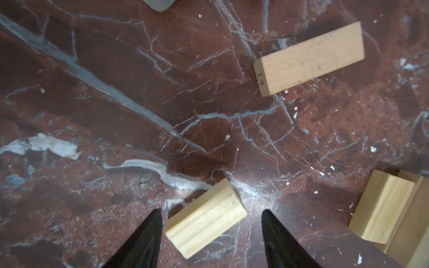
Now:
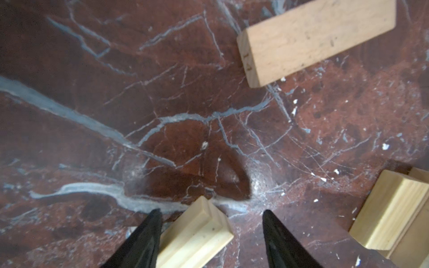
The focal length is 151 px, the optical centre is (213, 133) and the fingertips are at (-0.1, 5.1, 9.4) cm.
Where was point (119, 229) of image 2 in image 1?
[158, 200]
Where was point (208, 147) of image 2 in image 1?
[230, 139]
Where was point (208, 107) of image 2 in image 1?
[232, 109]
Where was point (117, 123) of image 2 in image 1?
[168, 117]
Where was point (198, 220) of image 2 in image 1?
[222, 193]
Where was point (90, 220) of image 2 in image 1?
[139, 190]
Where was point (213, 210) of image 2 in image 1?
[232, 189]
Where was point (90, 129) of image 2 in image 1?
[151, 120]
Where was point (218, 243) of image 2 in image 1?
[236, 216]
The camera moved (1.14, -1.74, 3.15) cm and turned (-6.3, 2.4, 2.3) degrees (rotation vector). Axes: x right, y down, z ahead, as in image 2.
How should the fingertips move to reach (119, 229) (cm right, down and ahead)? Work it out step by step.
Match in image 1: (158, 200)
Lens distortion: small
Without the rotation = (158, 200) rotated by (6.3, -2.4, -2.3) degrees = (156, 184)
Disparity in y = 184 - 229 = -45 px
Pixels from centre = 184 - 133 = 51 px
Depth = (focal length * move down - pixels from centre * move ahead) / disparity = (151 * (-1.74) - 51 * 3.15) / (-45) = (-262.74 - 160.65) / (-45) = -423.39 / (-45) = 9.4 cm
Right of the camera ≈ -5.9 cm
Down from the camera ≈ 5.6 cm
Offset = (right, down, depth) - fingertips = (-5.9, 5.6, 9.4) - (-0.1, 5.1, 9.4) = (-5.8, 0.5, 0.0) cm
Is that point where the fingertips would close? no
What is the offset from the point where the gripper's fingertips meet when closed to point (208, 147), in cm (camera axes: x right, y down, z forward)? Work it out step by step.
Match in image 1: (230, 139)
Lens distortion: small
Without the rotation = (230, 139) rotated by (6.3, -2.4, -2.3) degrees = (224, 122)
Disparity in y = 122 - 147 = -25 px
Pixels from centre = 122 - 133 = -11 px
Depth = (focal length * move down - pixels from centre * move ahead) / disparity = (151 * (-1.74) - (-11) * 3.15) / (-25) = (-262.74 - (-34.65)) / (-25) = -228.09 / (-25) = 9.1 cm
Right of the camera = (x - centre x) * depth / focal length = (208 - 213) * 9.1 / 151 = -0.3 cm
Down from the camera = (y - centre y) * depth / focal length = (147 - 133) * 9.1 / 151 = 0.8 cm
Offset = (right, down, depth) - fingertips = (-0.3, 0.8, 9.1) - (-0.1, 5.1, 9.4) = (-0.2, -4.3, -0.3) cm
Is that point where the fingertips would close? no
